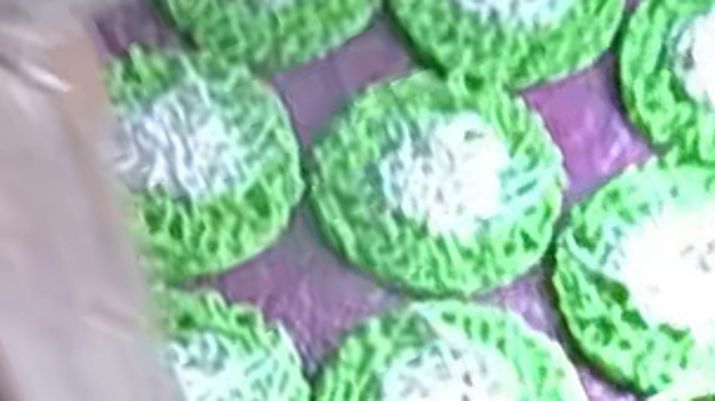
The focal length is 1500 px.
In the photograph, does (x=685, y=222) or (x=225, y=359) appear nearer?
(x=225, y=359)

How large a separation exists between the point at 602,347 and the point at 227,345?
0.115m

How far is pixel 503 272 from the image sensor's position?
0.476 metres

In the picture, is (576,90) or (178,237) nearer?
(178,237)

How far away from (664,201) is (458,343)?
8.9 cm

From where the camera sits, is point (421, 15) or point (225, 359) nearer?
point (225, 359)

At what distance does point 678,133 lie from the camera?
510 millimetres

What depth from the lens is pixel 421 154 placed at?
48.9 centimetres

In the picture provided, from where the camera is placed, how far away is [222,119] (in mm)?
486

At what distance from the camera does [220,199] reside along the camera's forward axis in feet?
1.552

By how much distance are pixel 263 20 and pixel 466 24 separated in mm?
70

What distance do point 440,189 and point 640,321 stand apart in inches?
2.92

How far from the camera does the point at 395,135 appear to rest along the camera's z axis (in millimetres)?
493

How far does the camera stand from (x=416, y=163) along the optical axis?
1.599ft

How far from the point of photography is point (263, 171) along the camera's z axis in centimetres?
48.0

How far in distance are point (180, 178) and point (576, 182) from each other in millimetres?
128

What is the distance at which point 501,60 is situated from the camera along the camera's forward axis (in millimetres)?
519

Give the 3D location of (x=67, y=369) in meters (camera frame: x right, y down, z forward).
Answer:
(-0.032, 0.019, 0.163)

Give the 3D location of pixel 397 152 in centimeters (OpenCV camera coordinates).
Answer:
(1.3, -1.6, 48.9)

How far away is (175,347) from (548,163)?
0.459ft

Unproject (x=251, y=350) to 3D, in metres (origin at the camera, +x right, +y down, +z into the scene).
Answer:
(-0.032, 0.045, 0.446)
